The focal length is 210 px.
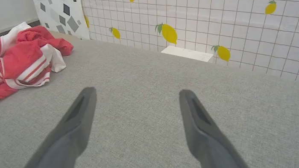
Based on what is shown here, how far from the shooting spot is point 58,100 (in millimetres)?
330

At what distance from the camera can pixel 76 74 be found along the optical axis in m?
0.394

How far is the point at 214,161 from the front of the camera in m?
0.075

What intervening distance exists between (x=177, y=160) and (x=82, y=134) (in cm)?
16.8

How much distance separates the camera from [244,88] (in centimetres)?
34.0

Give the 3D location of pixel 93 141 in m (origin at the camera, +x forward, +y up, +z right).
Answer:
(0.257, -0.071, -0.069)

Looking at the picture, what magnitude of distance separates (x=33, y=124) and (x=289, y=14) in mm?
818

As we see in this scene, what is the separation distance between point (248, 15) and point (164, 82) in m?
0.601

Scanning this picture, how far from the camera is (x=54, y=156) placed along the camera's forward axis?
0.070 metres

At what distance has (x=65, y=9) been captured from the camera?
1323mm

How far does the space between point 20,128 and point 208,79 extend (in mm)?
301

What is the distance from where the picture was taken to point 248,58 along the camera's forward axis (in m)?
0.870

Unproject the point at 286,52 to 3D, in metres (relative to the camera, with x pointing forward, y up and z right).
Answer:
(0.789, 0.113, 0.489)

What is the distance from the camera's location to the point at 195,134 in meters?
0.088

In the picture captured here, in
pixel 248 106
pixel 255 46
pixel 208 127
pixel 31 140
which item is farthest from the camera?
pixel 255 46

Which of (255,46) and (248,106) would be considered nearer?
(248,106)

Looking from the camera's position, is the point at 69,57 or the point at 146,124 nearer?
the point at 146,124

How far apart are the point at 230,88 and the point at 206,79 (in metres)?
0.041

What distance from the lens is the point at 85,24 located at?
128.9cm

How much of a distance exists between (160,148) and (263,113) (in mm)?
146

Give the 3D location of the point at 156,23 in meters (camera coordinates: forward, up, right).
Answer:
(1.014, 0.292, 0.033)

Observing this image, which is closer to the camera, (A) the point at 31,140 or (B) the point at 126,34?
(A) the point at 31,140

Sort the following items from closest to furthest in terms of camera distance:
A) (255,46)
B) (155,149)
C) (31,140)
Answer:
(155,149) < (31,140) < (255,46)
